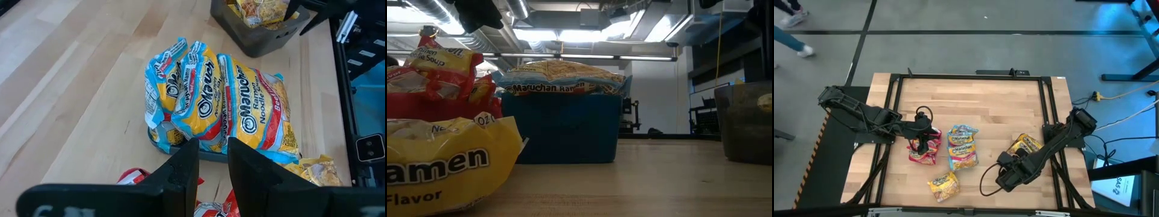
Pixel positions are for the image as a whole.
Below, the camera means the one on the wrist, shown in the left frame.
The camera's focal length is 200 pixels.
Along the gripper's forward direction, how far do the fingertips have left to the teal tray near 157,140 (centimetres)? Close to 12.0cm.
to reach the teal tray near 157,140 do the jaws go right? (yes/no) no
